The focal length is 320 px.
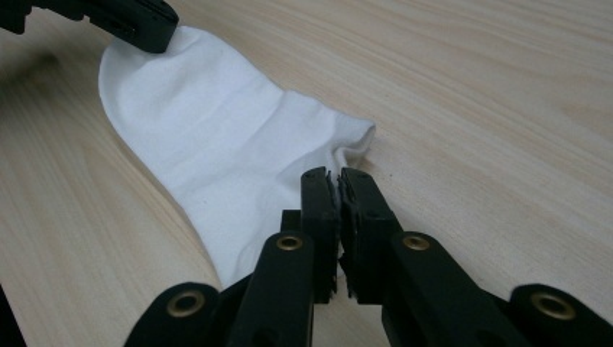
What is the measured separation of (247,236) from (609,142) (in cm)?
15.9

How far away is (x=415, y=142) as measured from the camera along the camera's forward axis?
151 millimetres

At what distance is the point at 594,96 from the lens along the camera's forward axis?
14.7 centimetres

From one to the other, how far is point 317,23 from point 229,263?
160 millimetres

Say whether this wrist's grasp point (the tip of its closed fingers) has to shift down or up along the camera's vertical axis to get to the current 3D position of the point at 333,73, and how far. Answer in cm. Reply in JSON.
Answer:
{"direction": "up", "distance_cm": 6.4}

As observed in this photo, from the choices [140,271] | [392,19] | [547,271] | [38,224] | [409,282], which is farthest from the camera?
[392,19]

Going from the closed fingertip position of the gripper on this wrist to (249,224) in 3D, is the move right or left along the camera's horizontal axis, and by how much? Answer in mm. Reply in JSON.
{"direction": "left", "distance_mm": 31}

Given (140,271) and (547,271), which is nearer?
(547,271)

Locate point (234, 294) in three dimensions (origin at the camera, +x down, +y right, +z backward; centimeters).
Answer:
(2.5, -1.4, -6.4)

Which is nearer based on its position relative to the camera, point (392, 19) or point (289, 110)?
point (289, 110)

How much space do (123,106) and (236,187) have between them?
92mm

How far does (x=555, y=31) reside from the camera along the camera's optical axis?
0.169 m

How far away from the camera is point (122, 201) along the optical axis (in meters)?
0.162

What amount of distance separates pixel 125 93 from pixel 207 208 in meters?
0.096

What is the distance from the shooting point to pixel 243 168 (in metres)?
0.148

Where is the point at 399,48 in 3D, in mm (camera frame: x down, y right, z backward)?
(-72, 54, -180)

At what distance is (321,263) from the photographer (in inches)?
3.08

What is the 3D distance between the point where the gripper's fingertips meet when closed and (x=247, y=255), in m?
0.036

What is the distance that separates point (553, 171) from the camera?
134mm

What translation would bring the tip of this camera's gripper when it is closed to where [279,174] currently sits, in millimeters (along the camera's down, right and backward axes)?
(-6, -20, -22)

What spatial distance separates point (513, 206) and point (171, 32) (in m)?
0.197

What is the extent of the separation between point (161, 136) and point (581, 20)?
0.775 feet

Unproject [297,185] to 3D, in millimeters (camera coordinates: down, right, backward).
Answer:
(5, -3, -121)

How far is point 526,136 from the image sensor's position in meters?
0.143

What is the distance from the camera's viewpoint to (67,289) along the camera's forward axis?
0.144m

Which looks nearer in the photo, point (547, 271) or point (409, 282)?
point (409, 282)

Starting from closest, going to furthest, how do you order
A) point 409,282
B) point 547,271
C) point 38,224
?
point 409,282, point 547,271, point 38,224
